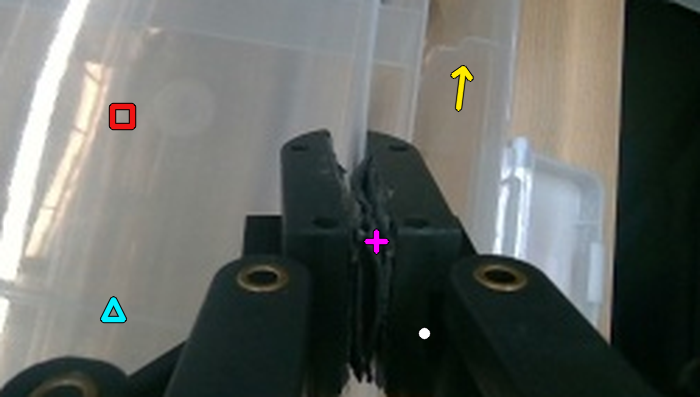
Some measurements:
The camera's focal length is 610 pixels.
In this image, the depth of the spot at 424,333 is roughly 0.088 m.
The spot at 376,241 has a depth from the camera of 0.093 m.
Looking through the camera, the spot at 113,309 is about 0.197 m away.
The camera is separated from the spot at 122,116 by 0.212 m.
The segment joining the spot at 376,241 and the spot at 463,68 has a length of 0.127 m.
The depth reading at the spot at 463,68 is 0.205 m.
